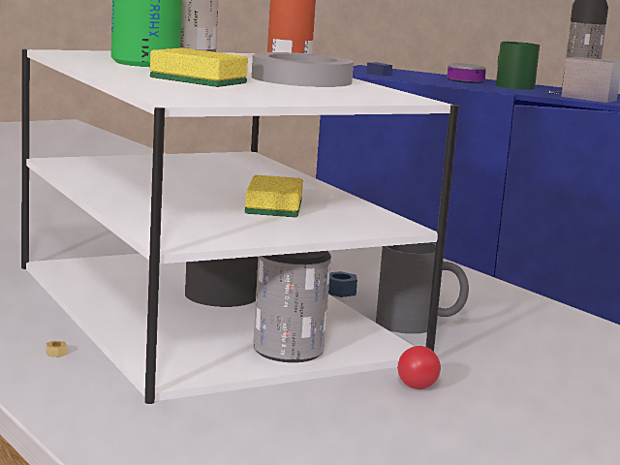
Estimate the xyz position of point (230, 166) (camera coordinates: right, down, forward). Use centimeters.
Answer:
(-10.1, -8.4, 140.8)

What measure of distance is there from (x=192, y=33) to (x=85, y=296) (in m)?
0.33

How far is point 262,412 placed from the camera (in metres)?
1.02

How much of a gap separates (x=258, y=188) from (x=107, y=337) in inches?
8.74

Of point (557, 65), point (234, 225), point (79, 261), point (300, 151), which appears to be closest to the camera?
point (234, 225)

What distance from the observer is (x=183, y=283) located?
136.0 centimetres

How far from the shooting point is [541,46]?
17.404 ft

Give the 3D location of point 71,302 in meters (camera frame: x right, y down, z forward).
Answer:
(-0.271, 0.080, 1.262)

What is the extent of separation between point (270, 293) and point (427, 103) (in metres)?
0.25

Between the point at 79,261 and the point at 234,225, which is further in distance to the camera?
the point at 79,261

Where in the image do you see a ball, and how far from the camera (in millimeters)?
(418, 367), 1081 millimeters

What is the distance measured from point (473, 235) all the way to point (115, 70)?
1342 mm

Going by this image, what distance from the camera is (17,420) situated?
0.97 metres

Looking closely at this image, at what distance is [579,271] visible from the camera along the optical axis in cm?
222.3

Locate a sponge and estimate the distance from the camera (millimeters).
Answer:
[274,196], 1162 millimeters

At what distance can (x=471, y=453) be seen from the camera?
0.97m

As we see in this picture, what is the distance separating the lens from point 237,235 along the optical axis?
3.542 feet

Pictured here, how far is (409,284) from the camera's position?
4.092 feet

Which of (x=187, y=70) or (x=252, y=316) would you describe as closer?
(x=187, y=70)
